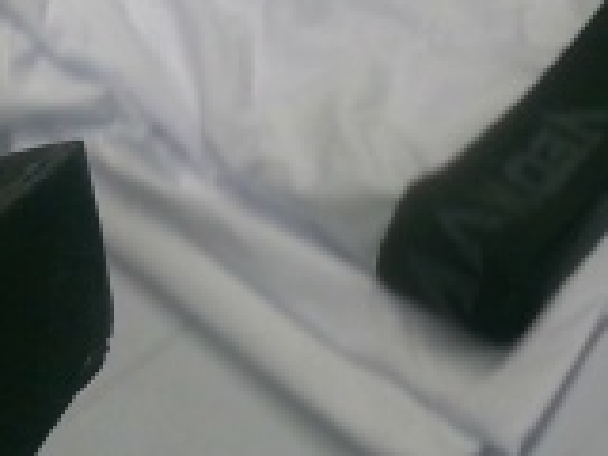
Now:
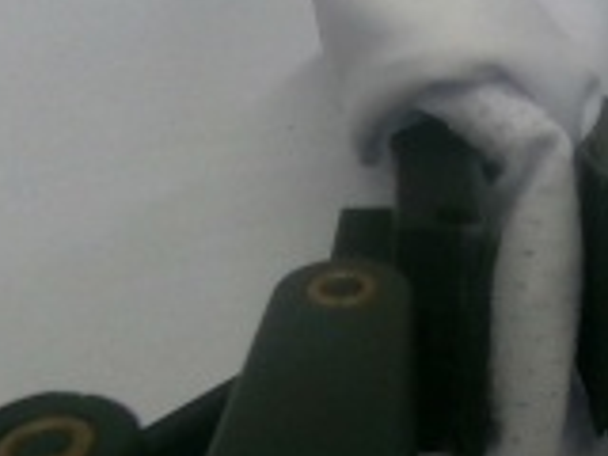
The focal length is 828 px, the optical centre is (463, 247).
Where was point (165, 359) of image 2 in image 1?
out of view
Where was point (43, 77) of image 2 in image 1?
out of view
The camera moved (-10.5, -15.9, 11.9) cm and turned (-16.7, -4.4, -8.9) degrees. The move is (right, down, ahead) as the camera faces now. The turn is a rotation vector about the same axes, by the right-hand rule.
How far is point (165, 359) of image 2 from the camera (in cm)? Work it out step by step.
Same point in image 1: out of view, so can't triangulate
Depth by eye ≈ 10.1 cm
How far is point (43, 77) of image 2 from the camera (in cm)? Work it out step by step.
Same point in image 1: out of view, so can't triangulate
Depth by eye ≈ 10.7 cm
